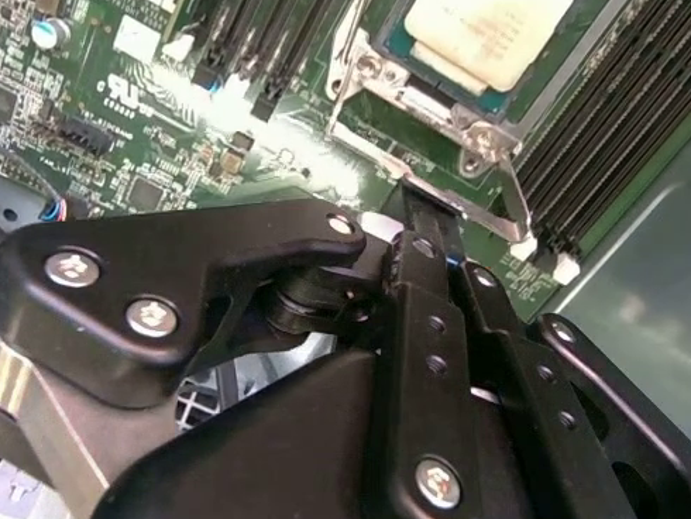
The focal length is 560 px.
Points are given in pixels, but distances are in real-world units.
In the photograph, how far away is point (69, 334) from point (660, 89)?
19.9 cm

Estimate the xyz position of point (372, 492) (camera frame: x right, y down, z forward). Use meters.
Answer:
(0.003, 0.026, 0.063)

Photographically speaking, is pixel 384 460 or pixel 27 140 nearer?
pixel 384 460

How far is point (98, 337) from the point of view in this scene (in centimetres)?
6.5

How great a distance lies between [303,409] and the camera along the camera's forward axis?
74 millimetres

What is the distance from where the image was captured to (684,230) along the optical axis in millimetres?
184

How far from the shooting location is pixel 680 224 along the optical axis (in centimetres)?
18.7

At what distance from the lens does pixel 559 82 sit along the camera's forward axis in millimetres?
186

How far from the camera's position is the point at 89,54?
0.640 feet

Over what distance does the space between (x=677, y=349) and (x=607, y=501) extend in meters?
0.115

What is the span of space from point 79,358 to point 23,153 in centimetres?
18.2

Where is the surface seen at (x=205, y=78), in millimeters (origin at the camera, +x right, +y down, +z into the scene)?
(-45, -58, 179)

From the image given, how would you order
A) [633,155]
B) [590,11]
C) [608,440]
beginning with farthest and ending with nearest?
[633,155] > [590,11] > [608,440]

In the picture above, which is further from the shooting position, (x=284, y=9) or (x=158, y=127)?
(x=158, y=127)

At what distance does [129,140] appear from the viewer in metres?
0.210

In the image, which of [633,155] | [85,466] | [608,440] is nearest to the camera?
[85,466]

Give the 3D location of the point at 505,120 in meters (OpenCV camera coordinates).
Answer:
(0.057, -0.049, 0.192)

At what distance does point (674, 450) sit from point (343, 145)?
0.147 meters

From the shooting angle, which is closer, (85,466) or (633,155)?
(85,466)

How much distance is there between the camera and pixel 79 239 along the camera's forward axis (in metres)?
0.076

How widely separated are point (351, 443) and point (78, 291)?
0.038 metres

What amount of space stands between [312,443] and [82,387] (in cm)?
2.8

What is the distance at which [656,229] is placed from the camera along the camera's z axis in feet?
0.647
